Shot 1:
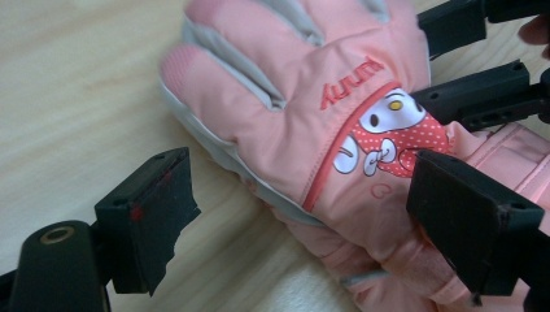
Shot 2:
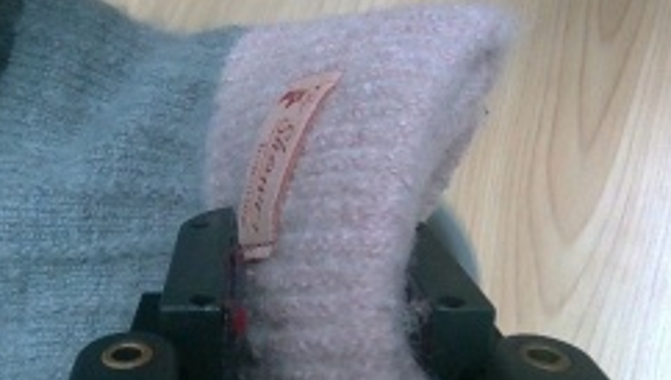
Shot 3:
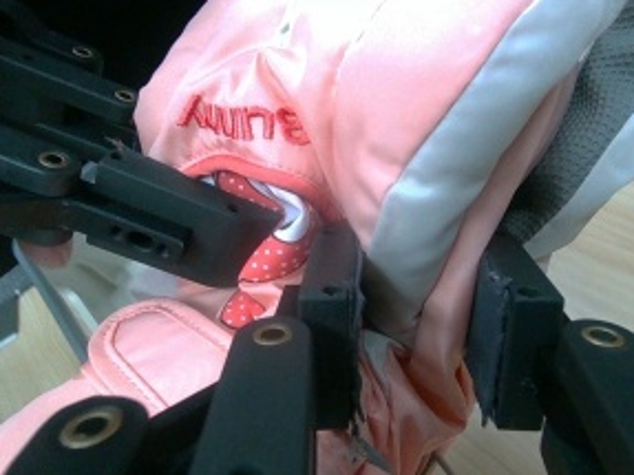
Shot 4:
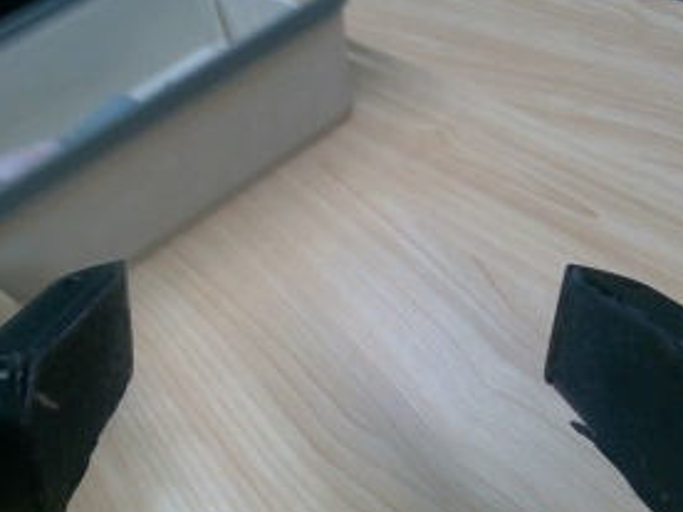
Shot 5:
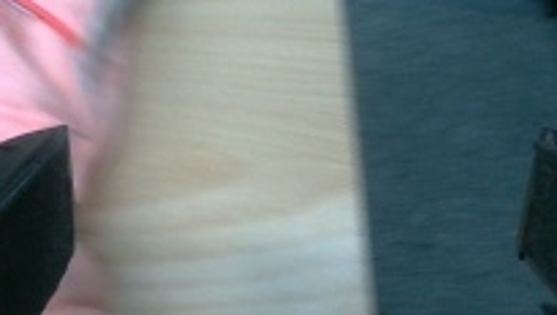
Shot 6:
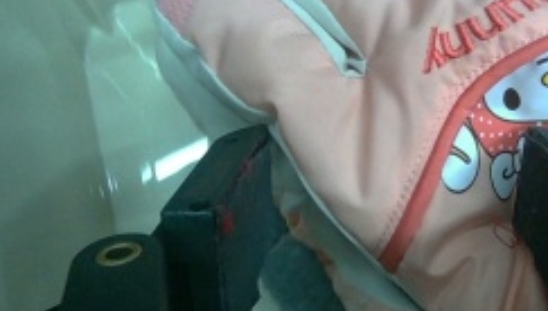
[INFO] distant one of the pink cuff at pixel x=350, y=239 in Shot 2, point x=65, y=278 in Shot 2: point x=65, y=278 in Shot 2
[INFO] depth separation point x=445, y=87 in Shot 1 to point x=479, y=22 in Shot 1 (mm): 28
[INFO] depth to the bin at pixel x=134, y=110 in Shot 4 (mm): 246
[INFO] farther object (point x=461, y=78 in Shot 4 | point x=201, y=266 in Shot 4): point x=461, y=78 in Shot 4
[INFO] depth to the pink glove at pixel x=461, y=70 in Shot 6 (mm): 89
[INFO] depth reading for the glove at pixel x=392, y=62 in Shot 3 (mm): 75
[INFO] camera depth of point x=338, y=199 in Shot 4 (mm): 311
